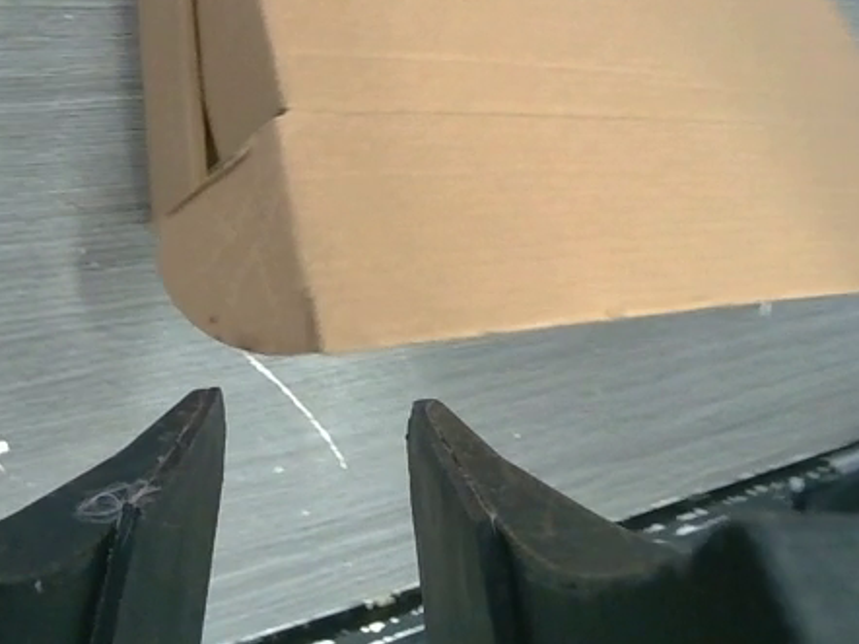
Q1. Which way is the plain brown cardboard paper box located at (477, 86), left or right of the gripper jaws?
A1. right

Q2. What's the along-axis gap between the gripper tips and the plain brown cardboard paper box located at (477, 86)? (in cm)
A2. 9.4

